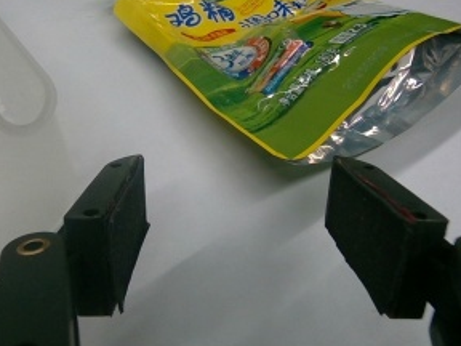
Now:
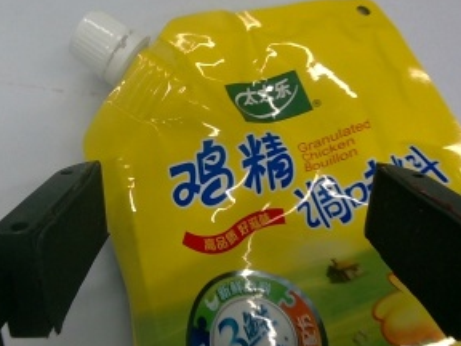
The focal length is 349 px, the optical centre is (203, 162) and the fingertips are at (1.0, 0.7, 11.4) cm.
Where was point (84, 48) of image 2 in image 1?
out of view
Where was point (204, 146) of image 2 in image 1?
[179, 6]
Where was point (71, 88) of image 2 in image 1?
[96, 14]
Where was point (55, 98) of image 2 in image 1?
[88, 19]
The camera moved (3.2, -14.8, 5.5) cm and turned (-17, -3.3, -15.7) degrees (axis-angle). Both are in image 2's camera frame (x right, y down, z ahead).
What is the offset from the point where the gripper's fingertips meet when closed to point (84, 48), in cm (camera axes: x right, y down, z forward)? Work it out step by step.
In image 1: out of view, so can't triangulate
Depth ≈ 12.2 cm
Right of the camera = (x − centre x) × depth ÷ focal length = (84 − 203) × 12.2 ÷ 349 = -4.2 cm
Down from the camera = (y − centre y) × depth ÷ focal length = (48 − 162) × 12.2 ÷ 349 = -4.0 cm
Offset = (right, down, depth) − fingertips = (-4.2, -4.0, 12.2) − (1.0, 0.7, 11.4) = (-5.2, -4.7, 0.8) cm
Between the fingers? no
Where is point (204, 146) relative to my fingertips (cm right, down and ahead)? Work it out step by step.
In image 1: (179, 6)
Lens distortion: small
Corrected for the turn = (179, 6) rotated by (17, 3.3, 15.7) degrees = (265, -139)
Shift in y = -139 − 146 = -285 px
Pixels from centre = -139 − 162 = -301 px
Depth = (focal length × move down − pixels from centre × move ahead) ÷ shift = (349 × (-14.8) − (-301) × 5.5) ÷ (-285) = (-5165.2 − (-1655.5)) ÷ (-285) = -3509.7 ÷ (-285) = 12.3 cm
Right of the camera = (x − centre x) × depth ÷ focal length = (204 − 203) × 12.3 ÷ 349 = 0.0 cm
Down from the camera = (y − centre y) × depth ÷ focal length = (146 − 162) × 12.3 ÷ 349 = -0.6 cm
Offset = (right, down, depth) − fingertips = (0.0, -0.6, 12.3) − (1.0, 0.7, 11.4) = (-1.0, -1.3, 0.9) cm
Between the fingers? maybe
